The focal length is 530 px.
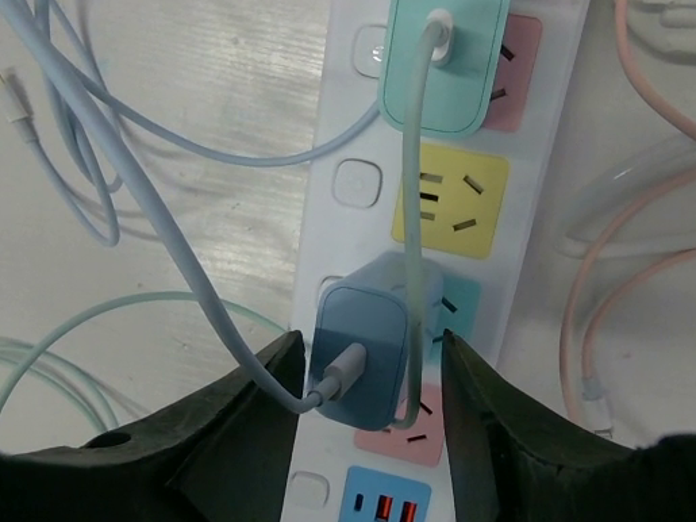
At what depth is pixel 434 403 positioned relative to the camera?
0.19 meters

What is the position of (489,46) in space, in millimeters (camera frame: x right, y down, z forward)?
(33, -50, 123)

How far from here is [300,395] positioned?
142 millimetres

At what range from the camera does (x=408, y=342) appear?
0.14 m

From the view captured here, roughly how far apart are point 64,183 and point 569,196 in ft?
0.69

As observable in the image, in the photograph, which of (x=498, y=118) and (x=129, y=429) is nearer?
(x=129, y=429)

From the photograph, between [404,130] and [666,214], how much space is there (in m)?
0.12

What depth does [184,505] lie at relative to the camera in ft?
0.22

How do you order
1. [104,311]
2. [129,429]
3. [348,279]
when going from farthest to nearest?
[104,311] → [348,279] → [129,429]

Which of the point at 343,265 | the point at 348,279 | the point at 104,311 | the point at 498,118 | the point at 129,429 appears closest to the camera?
the point at 129,429

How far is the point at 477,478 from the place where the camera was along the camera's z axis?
83 millimetres

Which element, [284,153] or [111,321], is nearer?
[284,153]

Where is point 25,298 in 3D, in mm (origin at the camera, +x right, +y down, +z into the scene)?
(-153, 18, 261)

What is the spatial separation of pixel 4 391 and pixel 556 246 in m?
0.28

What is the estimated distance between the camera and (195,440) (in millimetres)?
78

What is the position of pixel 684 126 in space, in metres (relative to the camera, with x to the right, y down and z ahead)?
(0.117, -0.047, 0.176)

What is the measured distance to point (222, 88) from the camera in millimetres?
214

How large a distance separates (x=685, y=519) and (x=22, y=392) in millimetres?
311

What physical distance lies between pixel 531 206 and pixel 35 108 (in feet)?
0.68

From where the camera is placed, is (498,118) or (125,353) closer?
(498,118)

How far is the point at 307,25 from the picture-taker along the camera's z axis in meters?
0.20

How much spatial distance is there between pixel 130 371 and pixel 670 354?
0.777 ft

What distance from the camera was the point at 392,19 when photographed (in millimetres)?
128
